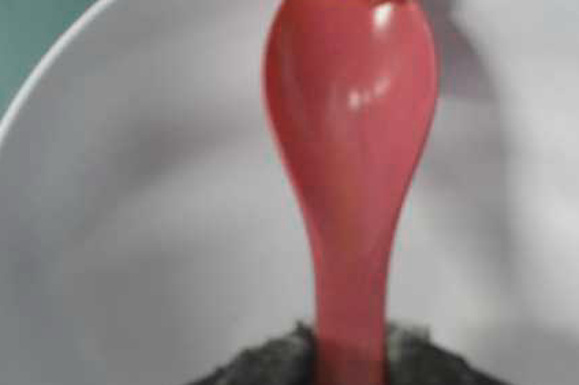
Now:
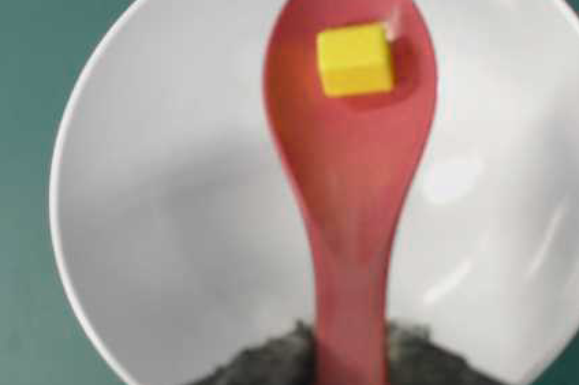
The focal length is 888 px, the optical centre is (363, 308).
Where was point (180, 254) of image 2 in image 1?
[156, 373]
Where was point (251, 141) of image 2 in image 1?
[241, 206]
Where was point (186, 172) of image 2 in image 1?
[157, 261]
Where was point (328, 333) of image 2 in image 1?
moved
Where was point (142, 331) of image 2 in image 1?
out of view
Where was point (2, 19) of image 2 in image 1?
out of view
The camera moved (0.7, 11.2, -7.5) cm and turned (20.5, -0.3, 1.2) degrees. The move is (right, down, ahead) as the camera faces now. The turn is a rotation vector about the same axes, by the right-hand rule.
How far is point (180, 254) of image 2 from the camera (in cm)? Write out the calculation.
In image 1: (156, 373)
Lens distortion: small
With the camera's turn undone = (156, 373) rotated by (-20.5, 0.3, -1.2) degrees = (146, 721)
Disparity in y = 721 - 254 = 467 px
Pixels from centre = 721 - 308 = 413 px
Depth = (focal length × move down - pixels from centre × move ahead) / disparity = (888 × 11.2 - 413 × (-7.5)) / 467 = (9945.6 - (-3097.5)) / 467 = 13043.1 / 467 = 27.9 cm
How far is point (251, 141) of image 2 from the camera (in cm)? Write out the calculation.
In image 1: (241, 206)
Lens distortion: small
With the camera's turn undone = (241, 206) rotated by (-20.5, 0.3, -1.2) degrees = (244, 531)
Disparity in y = 531 - 141 = 390 px
Pixels from centre = 531 - 308 = 223 px
Depth = (focal length × move down - pixels from centre × move ahead) / disparity = (888 × 11.2 - 223 × (-7.5)) / 390 = (9945.6 - (-1672.5)) / 390 = 11618.1 / 390 = 29.8 cm
